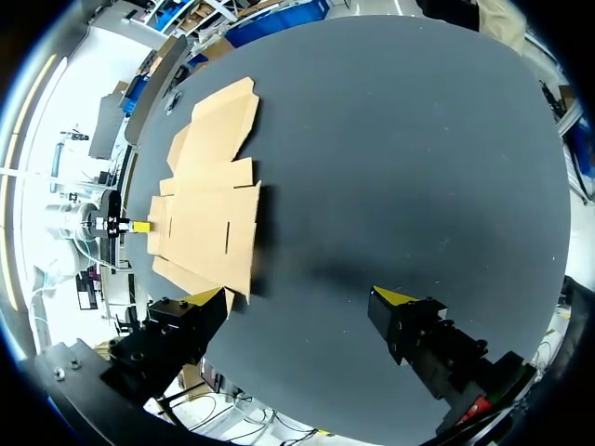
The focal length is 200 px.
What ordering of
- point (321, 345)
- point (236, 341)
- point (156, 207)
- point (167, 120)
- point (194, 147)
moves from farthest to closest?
point (167, 120)
point (156, 207)
point (194, 147)
point (236, 341)
point (321, 345)

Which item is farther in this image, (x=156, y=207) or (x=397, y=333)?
(x=156, y=207)

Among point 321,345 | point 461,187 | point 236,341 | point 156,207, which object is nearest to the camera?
point 461,187

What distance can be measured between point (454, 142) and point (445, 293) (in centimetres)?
14.7

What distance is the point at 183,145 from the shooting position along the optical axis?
356 mm

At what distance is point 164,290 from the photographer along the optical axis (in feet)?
1.16

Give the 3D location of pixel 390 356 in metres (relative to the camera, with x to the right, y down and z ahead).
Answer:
(0.092, 0.135, 0.149)

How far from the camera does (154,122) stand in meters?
0.55

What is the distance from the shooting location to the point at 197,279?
279mm

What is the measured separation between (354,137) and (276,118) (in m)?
0.12

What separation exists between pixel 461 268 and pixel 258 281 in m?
0.22

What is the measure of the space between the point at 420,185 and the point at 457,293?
10.9 centimetres

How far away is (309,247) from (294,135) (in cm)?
13.6

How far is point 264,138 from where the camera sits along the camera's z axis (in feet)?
0.81

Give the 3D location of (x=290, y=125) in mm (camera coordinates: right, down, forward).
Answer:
(-12, -124, 228)

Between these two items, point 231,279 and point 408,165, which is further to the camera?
point 231,279

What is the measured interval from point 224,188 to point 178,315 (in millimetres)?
226

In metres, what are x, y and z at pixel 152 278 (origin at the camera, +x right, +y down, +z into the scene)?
(-0.381, 0.143, 0.390)

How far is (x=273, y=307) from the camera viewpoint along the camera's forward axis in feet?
0.71

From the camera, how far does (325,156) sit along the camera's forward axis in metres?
0.20

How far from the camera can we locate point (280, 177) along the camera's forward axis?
0.744ft

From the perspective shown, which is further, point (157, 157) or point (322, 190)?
point (157, 157)

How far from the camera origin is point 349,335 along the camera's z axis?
0.17 m
